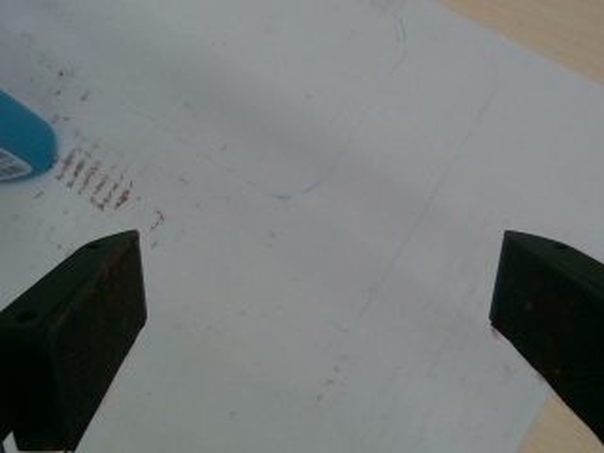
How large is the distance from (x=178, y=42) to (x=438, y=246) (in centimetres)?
25.2

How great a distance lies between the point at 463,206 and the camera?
289 millimetres

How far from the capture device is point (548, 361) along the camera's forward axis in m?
0.08

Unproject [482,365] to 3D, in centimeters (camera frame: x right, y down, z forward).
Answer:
(11.3, 8.8, 26.5)

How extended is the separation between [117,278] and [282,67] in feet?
0.89

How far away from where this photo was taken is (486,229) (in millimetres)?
286

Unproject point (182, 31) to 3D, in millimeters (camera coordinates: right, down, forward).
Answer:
(-96, -157, 323)

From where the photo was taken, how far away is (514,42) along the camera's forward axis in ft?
1.05

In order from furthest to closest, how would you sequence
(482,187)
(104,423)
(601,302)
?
(482,187) > (104,423) > (601,302)

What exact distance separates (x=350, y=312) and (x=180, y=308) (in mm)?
114

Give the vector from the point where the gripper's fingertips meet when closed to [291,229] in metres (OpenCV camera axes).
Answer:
(-0.010, -0.005, 0.173)

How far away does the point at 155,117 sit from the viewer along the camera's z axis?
0.31 m

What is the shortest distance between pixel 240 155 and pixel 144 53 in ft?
0.39

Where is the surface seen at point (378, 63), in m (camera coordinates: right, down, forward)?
(0.058, -0.124, 0.316)

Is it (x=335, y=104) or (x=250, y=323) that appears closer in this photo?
(x=250, y=323)

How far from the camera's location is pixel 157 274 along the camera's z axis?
0.915 ft

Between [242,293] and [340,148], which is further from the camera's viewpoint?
[340,148]

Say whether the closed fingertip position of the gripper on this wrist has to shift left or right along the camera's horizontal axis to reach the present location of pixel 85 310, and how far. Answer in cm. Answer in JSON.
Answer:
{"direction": "left", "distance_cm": 3.9}

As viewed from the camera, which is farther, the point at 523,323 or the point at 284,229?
the point at 284,229

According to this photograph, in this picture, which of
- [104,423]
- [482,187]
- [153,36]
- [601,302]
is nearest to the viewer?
[601,302]

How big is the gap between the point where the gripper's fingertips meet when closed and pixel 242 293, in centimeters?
17.3

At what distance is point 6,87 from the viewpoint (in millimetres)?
312

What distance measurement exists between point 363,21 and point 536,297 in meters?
0.30

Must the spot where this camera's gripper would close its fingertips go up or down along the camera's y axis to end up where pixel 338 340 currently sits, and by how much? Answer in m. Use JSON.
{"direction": "down", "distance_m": 0.068}

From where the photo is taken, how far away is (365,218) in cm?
28.8

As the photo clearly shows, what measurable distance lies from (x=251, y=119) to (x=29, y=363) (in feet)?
0.87

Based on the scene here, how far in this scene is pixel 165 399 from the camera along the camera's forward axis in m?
0.26
